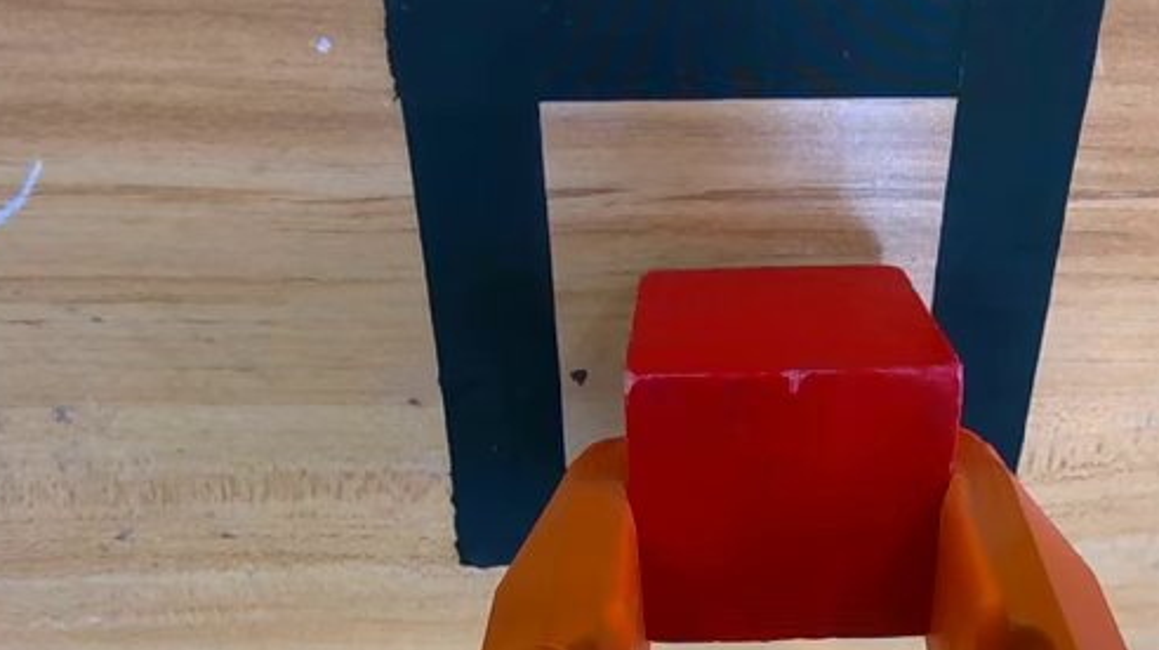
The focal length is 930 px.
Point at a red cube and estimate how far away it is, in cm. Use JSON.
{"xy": [787, 392], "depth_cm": 10.6}
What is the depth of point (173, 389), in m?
0.15
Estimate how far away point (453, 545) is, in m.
0.17
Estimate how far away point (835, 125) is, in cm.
14.0
